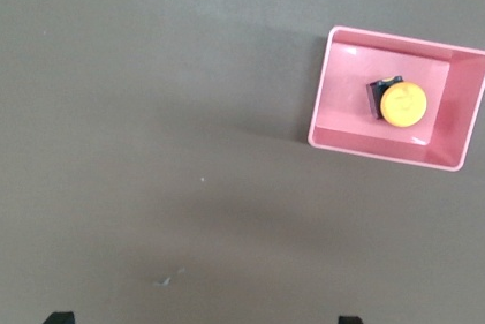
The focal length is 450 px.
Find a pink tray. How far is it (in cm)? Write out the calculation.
Pixel: (451, 73)
Opposite edges: (319, 84), (476, 112)
Size in the image = √((476 - 319)² + (112 - 84)²) = 159 px
Actual size ≈ 15.2 cm
Distance = focal length × actual size / size in the image = 450 × 15.2 / 159 = 43.0 cm
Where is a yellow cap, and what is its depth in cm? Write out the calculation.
Pixel: (404, 99)
Opposite edges: (380, 104), (426, 104)
Size in the image = 426 - 380 = 46 px
Actual size ≈ 4.0 cm
Distance = focal length × actual size / size in the image = 450 × 4.0 / 46 = 39.1 cm
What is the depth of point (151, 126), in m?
0.49
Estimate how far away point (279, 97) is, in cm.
47.4
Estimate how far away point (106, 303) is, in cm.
54.5
